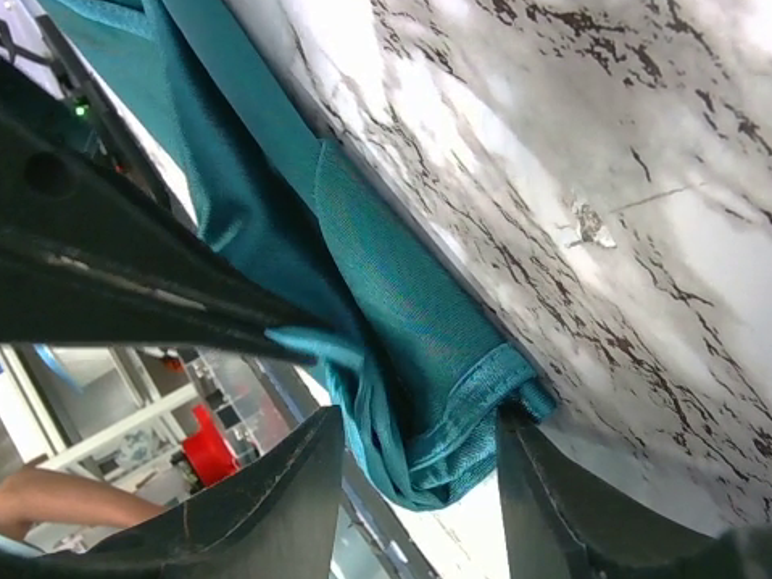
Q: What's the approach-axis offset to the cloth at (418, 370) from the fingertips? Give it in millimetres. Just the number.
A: 10
